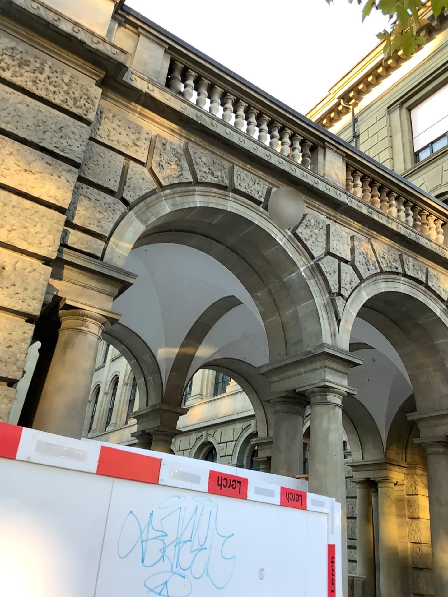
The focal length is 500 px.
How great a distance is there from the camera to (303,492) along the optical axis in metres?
4.48

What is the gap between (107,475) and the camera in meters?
2.74

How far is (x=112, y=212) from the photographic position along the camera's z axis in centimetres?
480

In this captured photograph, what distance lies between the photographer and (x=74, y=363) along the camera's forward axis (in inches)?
165

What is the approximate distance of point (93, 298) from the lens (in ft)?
14.3

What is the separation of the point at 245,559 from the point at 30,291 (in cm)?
260

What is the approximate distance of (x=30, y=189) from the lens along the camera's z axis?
413 cm

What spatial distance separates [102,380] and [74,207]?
5.08 ft

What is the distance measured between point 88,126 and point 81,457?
10.9 ft

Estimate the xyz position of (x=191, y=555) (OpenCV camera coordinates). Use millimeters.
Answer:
(-204, 1691, 3195)

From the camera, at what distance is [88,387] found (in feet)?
13.8

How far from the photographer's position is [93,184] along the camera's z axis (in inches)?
184

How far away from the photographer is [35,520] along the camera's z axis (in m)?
2.34

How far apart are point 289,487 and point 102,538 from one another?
6.77ft

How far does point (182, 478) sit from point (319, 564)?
7.34 feet

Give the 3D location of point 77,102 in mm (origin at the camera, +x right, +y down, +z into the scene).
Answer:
(-1392, -1808, 4730)

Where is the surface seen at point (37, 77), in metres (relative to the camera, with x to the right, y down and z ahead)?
(-1.70, -1.97, 4.54)
